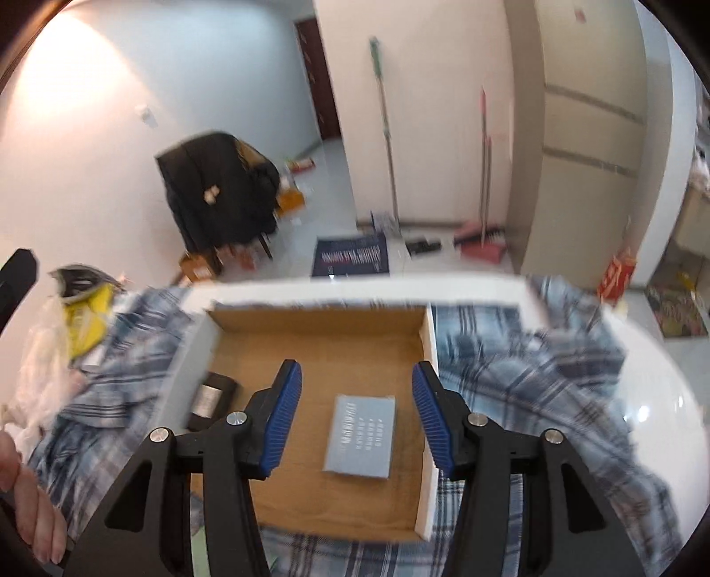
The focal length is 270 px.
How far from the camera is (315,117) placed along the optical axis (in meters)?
3.51

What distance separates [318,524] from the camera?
0.490 feet

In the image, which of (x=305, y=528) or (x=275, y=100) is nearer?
(x=305, y=528)

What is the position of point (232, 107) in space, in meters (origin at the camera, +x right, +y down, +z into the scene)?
(-1.137, -1.773, 1.918)

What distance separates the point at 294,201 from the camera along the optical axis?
206.7 centimetres

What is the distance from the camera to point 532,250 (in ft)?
3.34

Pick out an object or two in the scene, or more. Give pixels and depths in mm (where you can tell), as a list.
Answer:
- long-handled mop (385,128): 1211 mm
- white tabletop (657,400)
- tall beige refrigerator (590,133)
- pale label (212,401): 216 mm

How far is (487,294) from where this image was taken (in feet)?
0.93

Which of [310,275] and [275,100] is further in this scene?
[275,100]

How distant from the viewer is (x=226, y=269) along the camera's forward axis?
5.594ft

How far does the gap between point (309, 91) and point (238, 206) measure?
329.9 centimetres

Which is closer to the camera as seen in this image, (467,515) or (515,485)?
(467,515)

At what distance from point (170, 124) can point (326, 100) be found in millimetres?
2683

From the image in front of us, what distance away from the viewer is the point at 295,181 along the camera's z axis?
2642 millimetres

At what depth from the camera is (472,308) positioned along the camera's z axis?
0.27 metres

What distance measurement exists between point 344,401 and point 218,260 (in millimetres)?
1759

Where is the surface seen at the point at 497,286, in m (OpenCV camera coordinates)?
(0.170, -0.012, 0.290)

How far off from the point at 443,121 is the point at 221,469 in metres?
1.49
